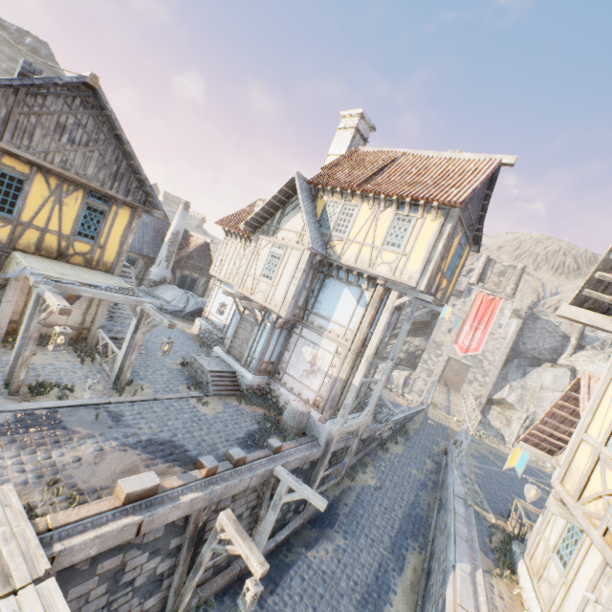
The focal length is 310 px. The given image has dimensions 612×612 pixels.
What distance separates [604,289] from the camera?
5391 mm

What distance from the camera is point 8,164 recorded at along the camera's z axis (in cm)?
904

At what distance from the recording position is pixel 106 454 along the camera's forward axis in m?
7.37

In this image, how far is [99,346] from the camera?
38.1 feet

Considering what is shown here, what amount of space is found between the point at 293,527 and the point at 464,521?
19.7 ft

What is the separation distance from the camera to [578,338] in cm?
3803

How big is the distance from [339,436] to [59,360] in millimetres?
10478

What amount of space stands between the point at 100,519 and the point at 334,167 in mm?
14436

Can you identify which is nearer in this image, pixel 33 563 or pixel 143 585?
pixel 33 563

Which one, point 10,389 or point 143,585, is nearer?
point 143,585

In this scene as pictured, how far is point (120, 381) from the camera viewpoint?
1020cm

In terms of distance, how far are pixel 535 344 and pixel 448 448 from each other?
31109 mm

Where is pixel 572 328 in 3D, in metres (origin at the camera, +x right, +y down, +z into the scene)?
(33.78, 2.85, 38.81)

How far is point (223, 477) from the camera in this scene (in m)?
8.13

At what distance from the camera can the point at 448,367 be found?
41688 millimetres

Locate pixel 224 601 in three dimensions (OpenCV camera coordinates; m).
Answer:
(-2.25, 8.13, 8.43)

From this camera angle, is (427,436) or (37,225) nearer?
(37,225)

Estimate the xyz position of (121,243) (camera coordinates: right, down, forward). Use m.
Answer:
(-7.22, -2.46, 12.00)

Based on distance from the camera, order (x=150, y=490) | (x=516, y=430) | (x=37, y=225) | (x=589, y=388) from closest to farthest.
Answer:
1. (x=150, y=490)
2. (x=589, y=388)
3. (x=37, y=225)
4. (x=516, y=430)

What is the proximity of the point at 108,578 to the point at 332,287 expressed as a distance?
10.8 meters

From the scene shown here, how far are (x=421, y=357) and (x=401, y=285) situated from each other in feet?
122

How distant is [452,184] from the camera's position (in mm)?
11047

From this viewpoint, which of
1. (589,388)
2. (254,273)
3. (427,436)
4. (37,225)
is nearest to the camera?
(589,388)
